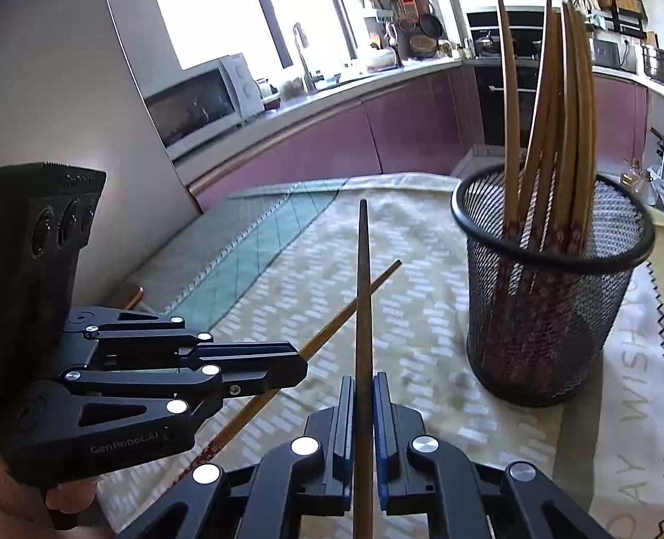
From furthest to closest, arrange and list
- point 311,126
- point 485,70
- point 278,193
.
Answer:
1. point 485,70
2. point 311,126
3. point 278,193

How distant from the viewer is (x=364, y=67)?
5.698 feet

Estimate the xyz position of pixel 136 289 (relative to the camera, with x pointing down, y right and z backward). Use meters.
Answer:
(0.019, -0.270, -0.376)

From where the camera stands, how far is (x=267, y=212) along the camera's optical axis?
1.382ft

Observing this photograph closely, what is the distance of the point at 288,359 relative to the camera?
14.2cm

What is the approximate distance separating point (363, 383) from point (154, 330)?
11.0cm

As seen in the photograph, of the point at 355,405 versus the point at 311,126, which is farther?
the point at 311,126

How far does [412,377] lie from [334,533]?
3.76 inches

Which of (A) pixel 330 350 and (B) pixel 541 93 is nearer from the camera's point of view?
(B) pixel 541 93

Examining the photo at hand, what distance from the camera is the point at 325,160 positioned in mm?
926

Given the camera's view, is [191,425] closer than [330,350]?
Yes

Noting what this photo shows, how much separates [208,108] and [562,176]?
3.083 feet

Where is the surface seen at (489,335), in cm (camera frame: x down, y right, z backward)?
(2.8, 7.0, -12.5)

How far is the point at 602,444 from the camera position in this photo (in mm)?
91

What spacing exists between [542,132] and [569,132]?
1.5 centimetres

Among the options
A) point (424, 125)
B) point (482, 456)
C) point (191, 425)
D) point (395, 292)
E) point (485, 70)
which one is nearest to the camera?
point (191, 425)

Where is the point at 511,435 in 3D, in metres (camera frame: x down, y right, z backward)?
(0.077, 0.084, -0.116)

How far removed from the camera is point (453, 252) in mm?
236

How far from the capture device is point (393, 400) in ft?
0.519

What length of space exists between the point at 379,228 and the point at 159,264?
1.093 feet

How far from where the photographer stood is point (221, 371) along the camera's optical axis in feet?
0.414

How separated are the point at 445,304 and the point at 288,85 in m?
1.480

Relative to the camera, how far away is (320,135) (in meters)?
0.891
